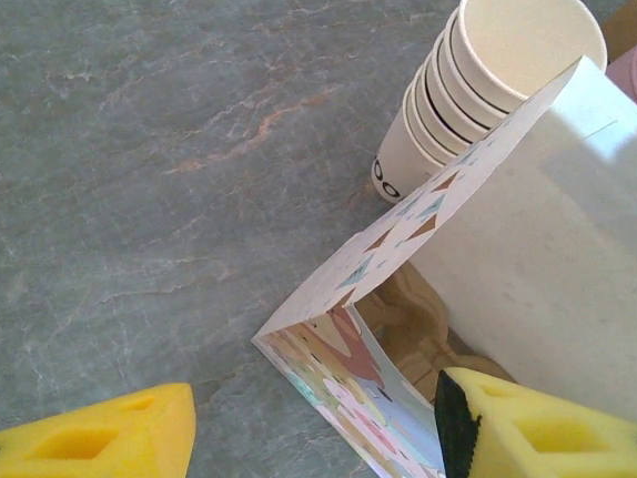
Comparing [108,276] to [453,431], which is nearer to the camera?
[453,431]

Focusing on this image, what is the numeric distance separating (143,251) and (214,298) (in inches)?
2.76

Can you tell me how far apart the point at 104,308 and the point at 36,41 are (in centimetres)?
25.0

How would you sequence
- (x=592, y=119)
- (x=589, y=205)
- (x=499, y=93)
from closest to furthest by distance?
1. (x=592, y=119)
2. (x=589, y=205)
3. (x=499, y=93)

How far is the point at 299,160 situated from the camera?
403 mm

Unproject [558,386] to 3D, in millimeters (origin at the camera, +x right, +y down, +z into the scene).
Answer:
(160, 98, 293)

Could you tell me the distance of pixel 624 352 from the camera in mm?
231

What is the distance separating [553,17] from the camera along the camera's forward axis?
9.86 inches

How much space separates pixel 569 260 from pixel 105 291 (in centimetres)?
31.8

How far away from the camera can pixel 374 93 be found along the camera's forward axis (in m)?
0.439

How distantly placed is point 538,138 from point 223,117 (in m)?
0.291

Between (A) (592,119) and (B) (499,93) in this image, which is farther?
(B) (499,93)

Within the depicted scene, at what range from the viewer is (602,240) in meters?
0.193

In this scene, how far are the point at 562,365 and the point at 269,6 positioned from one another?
1.350 ft

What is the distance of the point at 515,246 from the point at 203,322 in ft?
0.778

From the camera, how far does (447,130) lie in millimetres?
271

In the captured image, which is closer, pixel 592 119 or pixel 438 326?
pixel 592 119

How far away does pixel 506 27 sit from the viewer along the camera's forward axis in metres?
0.245

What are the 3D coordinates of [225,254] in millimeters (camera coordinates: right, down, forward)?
(-78, 13, 367)

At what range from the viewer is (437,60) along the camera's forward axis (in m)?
0.260

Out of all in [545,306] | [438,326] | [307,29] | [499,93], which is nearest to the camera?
[499,93]

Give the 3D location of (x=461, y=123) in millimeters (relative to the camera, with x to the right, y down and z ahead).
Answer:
(86, -70, 264)

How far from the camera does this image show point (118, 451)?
0.063 meters
